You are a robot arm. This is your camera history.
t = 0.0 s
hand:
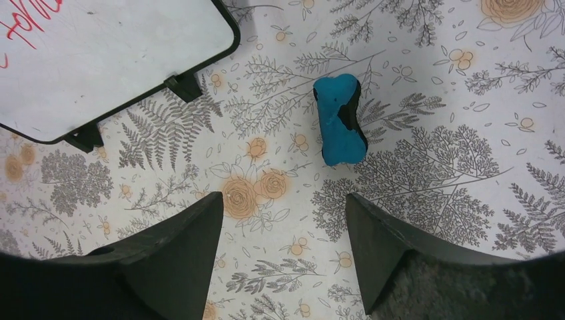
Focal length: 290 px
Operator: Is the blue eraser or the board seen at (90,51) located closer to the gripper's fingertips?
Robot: the blue eraser
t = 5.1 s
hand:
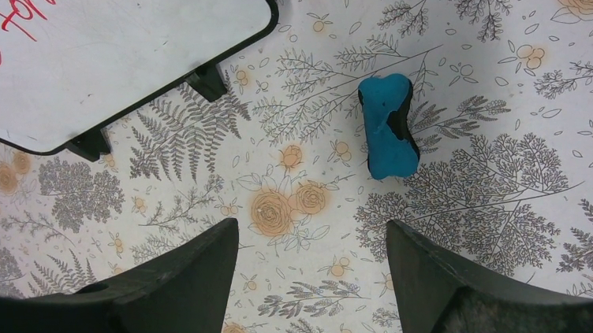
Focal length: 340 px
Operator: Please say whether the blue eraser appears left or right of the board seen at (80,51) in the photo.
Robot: right
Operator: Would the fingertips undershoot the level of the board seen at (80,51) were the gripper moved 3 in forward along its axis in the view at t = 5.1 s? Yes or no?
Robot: yes
